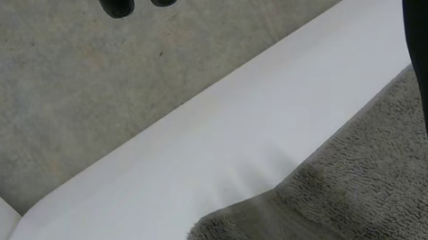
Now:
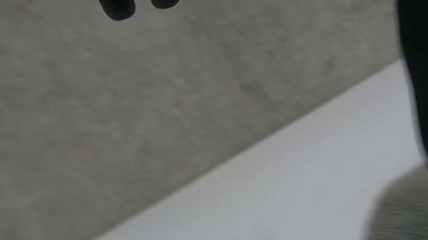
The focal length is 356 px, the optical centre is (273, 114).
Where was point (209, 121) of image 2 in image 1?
[223, 22]
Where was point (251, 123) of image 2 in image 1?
[266, 23]
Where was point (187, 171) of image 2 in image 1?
[206, 75]
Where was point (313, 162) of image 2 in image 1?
[334, 53]
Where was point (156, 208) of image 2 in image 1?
[179, 110]
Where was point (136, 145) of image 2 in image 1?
[153, 49]
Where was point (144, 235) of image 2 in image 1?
[171, 133]
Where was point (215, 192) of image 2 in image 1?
[236, 90]
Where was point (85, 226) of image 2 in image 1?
[112, 130]
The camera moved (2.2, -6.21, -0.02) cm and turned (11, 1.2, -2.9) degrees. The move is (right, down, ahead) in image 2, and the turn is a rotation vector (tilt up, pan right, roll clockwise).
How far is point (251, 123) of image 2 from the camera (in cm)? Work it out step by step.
In image 1: (266, 23)
Lens distortion: small
Without the rotation = (266, 23) rotated by (-11, -1.2, 2.9) degrees = (262, 93)
Parallax in y = 93 - 123 = -30 px
Pixels from centre = 93 - 114 = -21 px
Depth = (focal length * move down - pixels from centre * move ahead) / parallax = (356 * (-6.21) - (-21) * (-0.02)) / (-30) = (-2210.76 - 0.42) / (-30) = -2211.18 / (-30) = 73.7 cm
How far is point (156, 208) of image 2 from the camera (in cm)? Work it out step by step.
In image 1: (179, 110)
Lens distortion: small
Without the rotation = (179, 110) rotated by (-11, -1.2, 2.9) degrees = (168, 174)
Parallax in y = 174 - 208 = -34 px
Pixels from centre = 174 - 114 = 60 px
Depth = (focal length * move down - pixels from centre * move ahead) / parallax = (356 * (-6.21) - 60 * (-0.02)) / (-34) = (-2210.76 - (-1.2)) / (-34) = -2209.56 / (-34) = 65.0 cm
